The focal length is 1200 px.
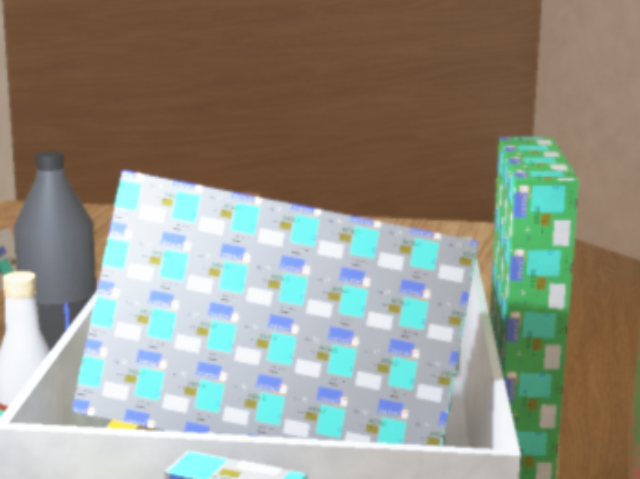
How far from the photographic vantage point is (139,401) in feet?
3.210

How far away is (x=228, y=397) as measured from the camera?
0.988 m

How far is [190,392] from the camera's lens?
0.985m

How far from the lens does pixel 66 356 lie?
111.2 cm

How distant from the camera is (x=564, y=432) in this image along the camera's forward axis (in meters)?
2.875

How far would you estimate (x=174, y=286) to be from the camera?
99.7 cm

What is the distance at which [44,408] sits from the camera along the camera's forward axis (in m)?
1.040

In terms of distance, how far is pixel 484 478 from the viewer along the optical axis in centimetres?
90.8
